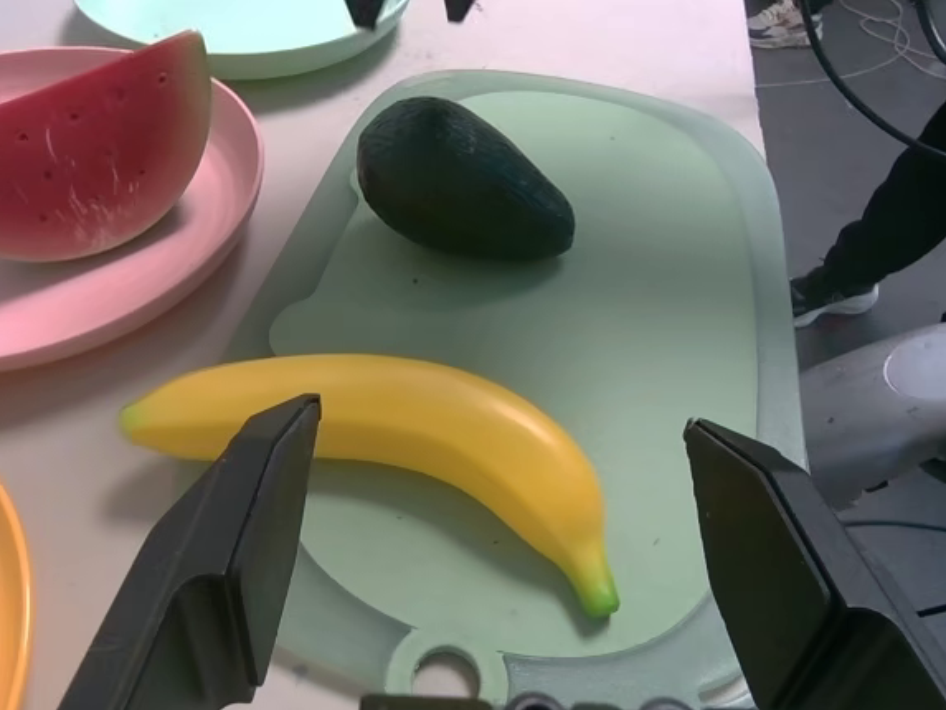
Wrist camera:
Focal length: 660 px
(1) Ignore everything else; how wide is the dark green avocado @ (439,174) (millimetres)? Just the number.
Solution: 54
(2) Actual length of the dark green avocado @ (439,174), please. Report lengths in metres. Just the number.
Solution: 0.093
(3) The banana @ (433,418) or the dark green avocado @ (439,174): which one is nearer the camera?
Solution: banana
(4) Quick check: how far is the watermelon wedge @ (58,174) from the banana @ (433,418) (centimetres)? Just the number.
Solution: 17.0
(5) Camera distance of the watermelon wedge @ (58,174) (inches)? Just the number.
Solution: 9.4
